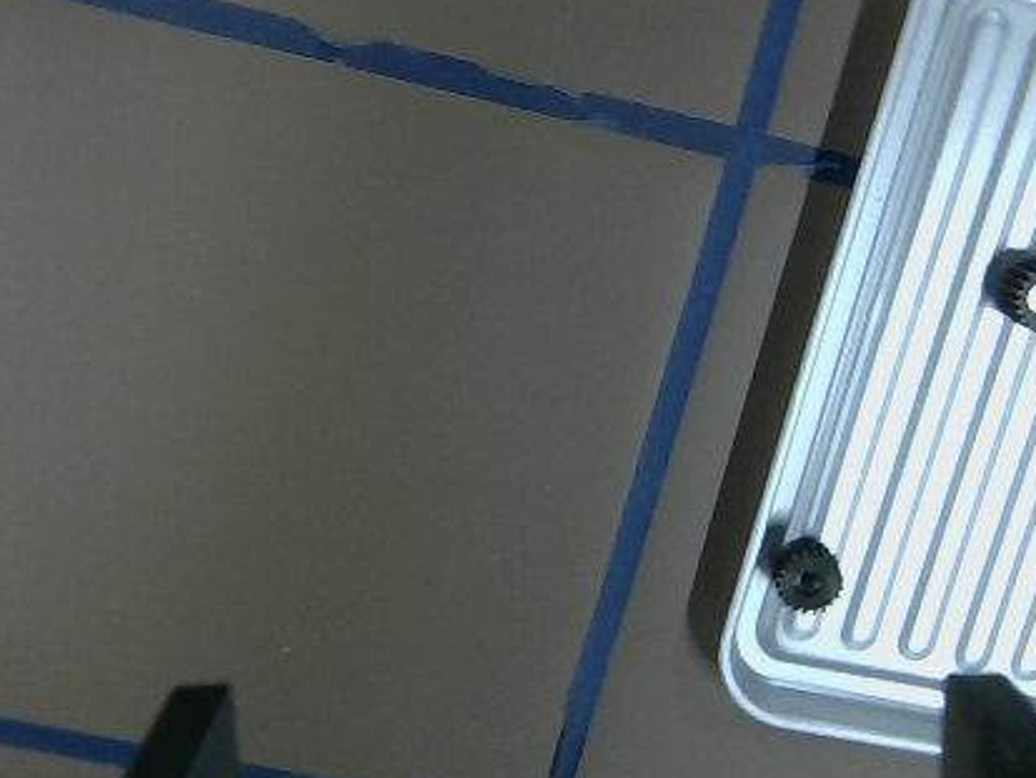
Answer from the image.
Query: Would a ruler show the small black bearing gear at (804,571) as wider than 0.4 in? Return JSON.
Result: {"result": true}
